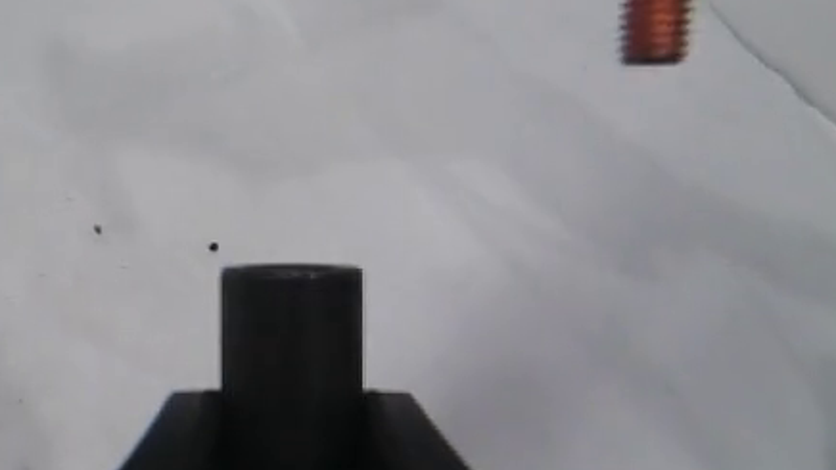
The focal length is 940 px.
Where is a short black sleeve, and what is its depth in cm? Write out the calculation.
Position in the image: (294, 407)
Edge pixels: (219, 415), (365, 415)
Span in the image = 365 - 219 = 146 px
Real span ≈ 1.7 cm
Depth = focal length * real span / span in the image = 940 * 1.7 / 146 = 10.9 cm
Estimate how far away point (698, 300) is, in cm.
41.0
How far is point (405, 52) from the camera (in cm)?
42.6
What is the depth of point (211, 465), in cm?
10.0
